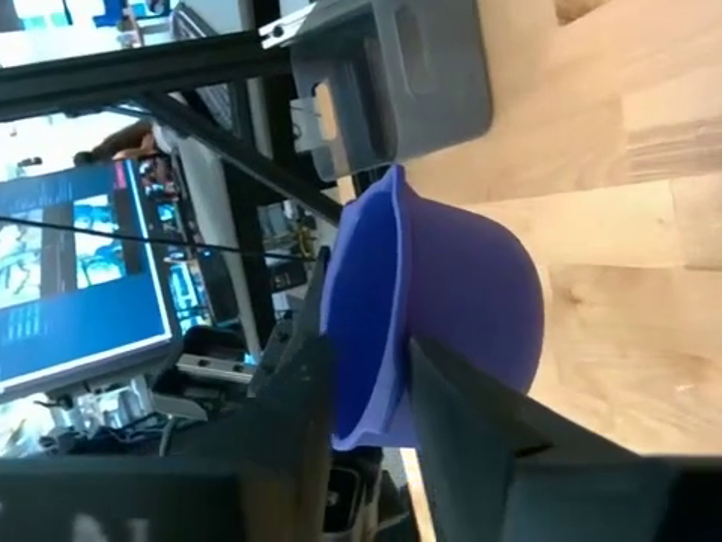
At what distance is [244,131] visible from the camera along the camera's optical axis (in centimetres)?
75.8

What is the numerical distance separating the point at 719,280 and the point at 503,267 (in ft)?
0.60

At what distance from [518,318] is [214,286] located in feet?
2.96

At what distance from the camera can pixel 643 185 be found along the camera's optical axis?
0.27 m

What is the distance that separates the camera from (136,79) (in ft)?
1.44

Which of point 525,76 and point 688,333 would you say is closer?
point 688,333

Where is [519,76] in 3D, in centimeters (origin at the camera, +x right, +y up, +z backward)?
(10.4, 12.9, -32.9)

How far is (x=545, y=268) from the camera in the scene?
358 mm

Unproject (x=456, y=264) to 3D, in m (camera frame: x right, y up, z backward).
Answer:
(0.023, 0.002, -0.120)

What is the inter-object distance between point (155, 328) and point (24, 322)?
0.25m

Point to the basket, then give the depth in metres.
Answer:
(403, 76), 0.324 metres

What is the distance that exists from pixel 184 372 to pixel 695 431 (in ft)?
0.94

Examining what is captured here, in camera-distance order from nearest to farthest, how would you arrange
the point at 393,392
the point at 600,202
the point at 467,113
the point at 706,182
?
1. the point at 393,392
2. the point at 706,182
3. the point at 600,202
4. the point at 467,113

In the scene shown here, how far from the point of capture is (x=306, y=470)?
2.47 inches

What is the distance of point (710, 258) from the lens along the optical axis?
0.813 feet

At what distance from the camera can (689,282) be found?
0.858 feet

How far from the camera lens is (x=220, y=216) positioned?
883 millimetres

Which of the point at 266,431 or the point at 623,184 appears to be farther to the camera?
the point at 623,184
